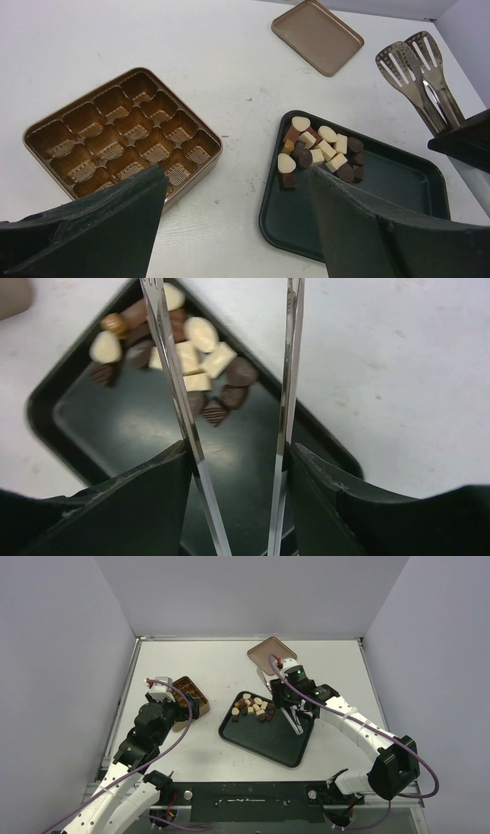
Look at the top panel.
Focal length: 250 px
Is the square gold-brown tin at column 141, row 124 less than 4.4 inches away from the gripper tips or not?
no

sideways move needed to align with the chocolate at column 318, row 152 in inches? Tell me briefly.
From here, 5.3 inches to the right.

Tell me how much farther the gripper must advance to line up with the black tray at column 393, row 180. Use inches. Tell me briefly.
Approx. 6.5 inches.

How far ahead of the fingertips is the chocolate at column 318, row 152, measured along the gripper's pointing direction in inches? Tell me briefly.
7.3 inches in the pointing direction.

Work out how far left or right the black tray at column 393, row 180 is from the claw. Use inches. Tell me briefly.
Just about 11.3 inches to the right.

